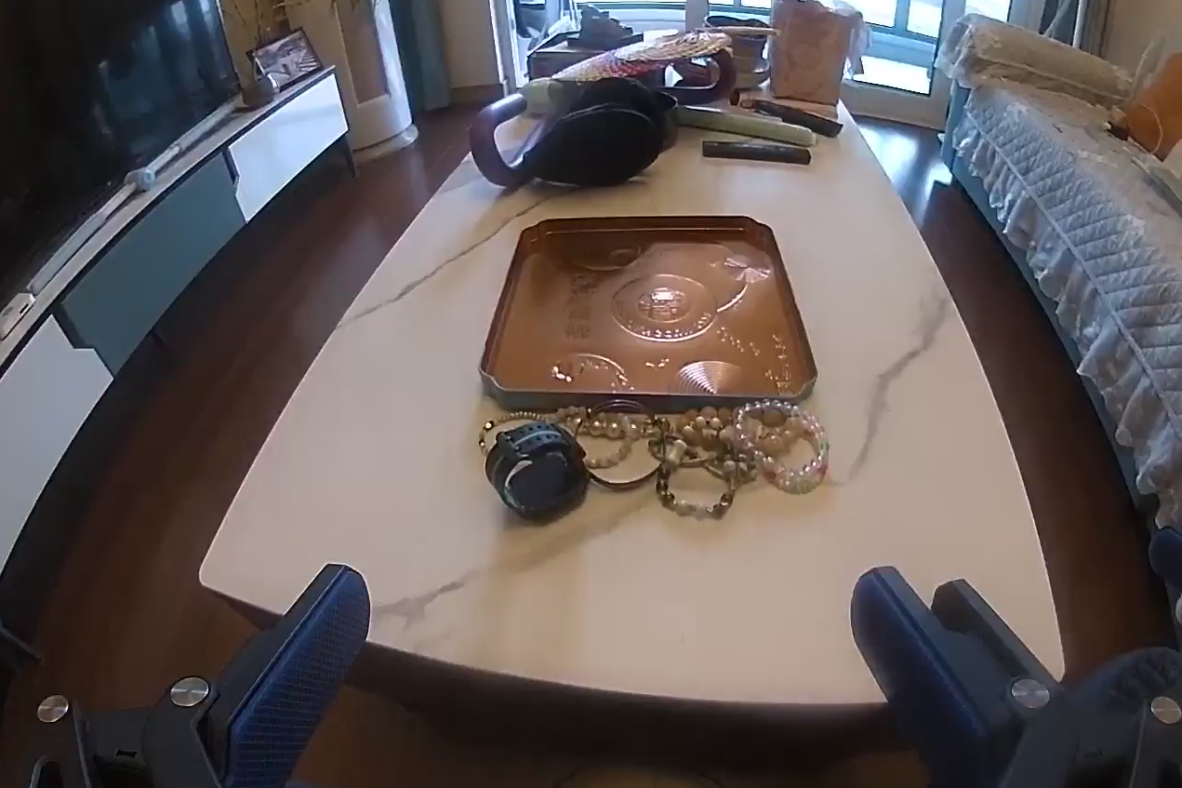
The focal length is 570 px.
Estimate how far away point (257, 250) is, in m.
1.44
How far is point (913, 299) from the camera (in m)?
0.50
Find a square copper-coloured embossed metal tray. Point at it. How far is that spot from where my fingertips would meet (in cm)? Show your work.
Where the fingertips would meet: pixel (607, 550), depth ≈ 13.1 cm
Square copper-coloured embossed metal tray: pixel (654, 310), depth ≈ 48.9 cm
Forward = object depth − fingertip depth = 48.9 − 13.1 = 35.8 cm
Right of the fingertips ≈ 4.0 cm
Down from the fingertips ≈ -11.3 cm
Distance = √(forward² + right² + down²) = √(35.8² + 4.0² + (-11.3)²) = 37.8 cm
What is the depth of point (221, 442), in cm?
95.4
